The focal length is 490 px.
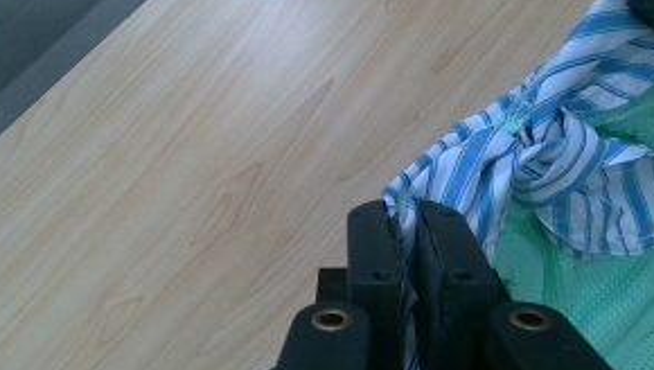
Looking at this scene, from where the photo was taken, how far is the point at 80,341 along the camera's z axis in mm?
264

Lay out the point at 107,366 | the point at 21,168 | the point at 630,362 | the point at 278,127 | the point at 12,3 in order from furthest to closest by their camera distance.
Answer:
the point at 12,3, the point at 21,168, the point at 278,127, the point at 107,366, the point at 630,362

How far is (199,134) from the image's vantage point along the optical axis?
0.318m

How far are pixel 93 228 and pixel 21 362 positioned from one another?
81mm

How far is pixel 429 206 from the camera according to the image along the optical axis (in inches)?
3.61

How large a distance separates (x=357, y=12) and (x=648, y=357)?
26.4 centimetres

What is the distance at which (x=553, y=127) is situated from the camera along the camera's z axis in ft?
0.331

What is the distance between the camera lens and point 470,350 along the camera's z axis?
0.074 m

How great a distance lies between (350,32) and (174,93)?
126mm

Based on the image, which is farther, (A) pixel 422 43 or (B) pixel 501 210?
(A) pixel 422 43

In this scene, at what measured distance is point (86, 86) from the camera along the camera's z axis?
366 millimetres

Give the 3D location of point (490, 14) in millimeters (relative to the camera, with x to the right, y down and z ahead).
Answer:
(103, -107, 310)

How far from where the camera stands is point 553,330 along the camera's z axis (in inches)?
2.53

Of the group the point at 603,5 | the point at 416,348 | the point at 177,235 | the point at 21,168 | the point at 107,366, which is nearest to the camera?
the point at 416,348

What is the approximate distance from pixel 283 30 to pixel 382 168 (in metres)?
0.136

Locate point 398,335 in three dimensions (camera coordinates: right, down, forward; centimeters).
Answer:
(1.1, 2.4, 7.5)

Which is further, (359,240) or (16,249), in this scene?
(16,249)

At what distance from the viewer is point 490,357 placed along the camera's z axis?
0.067 meters

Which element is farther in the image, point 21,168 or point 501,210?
point 21,168

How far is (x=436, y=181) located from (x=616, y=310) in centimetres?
14.0

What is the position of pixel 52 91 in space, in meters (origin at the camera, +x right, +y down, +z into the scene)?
(-0.200, -0.068, 0.371)

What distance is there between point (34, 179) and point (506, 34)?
31.6 centimetres

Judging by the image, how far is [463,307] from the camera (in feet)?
0.237
